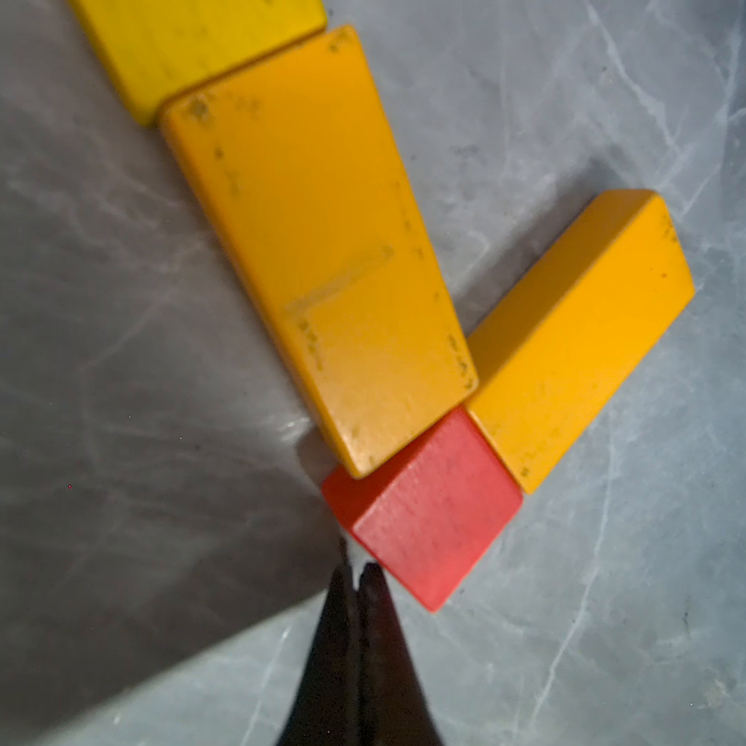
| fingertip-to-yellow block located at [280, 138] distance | 81 mm |
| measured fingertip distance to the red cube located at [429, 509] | 21 mm |
